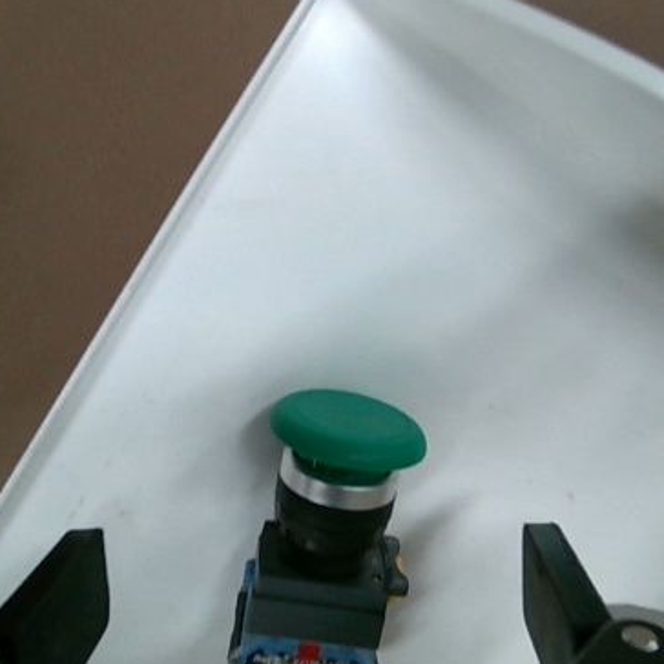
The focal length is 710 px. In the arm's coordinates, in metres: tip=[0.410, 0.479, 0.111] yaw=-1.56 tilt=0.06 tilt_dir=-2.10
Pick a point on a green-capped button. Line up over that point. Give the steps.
Green-capped button: at (343, 486)
Where the gripper would land: (315, 534)
Error right in the picture ~ 0.007 m
Error up in the picture ~ 0.012 m
Picture right, in the arm's axes = (cos(yaw), sin(yaw)) = (cos(-1.56), sin(-1.56)) = (0.011, -1.000)
Picture up, in the arm's axes = (-sin(yaw), cos(yaw)) = (1.000, 0.011)
Move = error right * picture right + error up * picture up = 0.007 * (0.011, -1.000) + 0.012 * (1.000, 0.011) = (0.012, -0.007) m
New position = tip + move = (0.410, 0.479) + (0.012, -0.007) = (0.422, 0.472) m
Distance to move = sqrt(0.012**2 + (-0.007)**2) = 0.014 m
Lined up before moving (within 0.02 m)? 0.014 < 0.02, so yes
